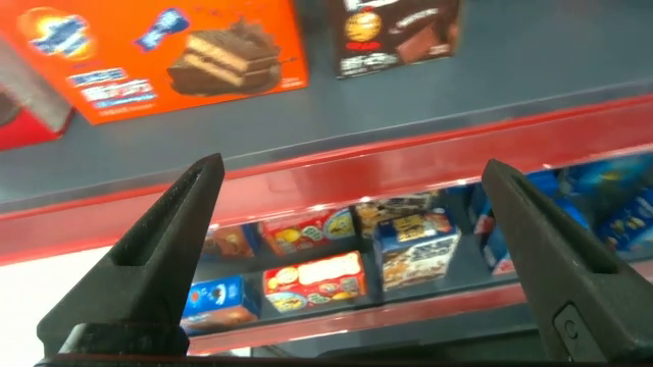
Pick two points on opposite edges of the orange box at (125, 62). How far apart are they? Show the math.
Actual span: about 18.3 cm
Endpoints: (28, 62), (305, 62)
Span in pixels = 305 - 28 = 277 px
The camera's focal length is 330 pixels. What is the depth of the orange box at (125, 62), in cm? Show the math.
Depth = focal length * actual span / span in pixels = 330 * 18.3 / 277 = 21.8 cm
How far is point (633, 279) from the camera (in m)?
0.075
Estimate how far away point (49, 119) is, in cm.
25.4
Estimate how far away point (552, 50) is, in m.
0.242
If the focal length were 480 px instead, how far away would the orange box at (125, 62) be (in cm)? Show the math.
Depth = focal length * actual span / span in pixels = 480 * 18.3 / 277 = 31.7 cm
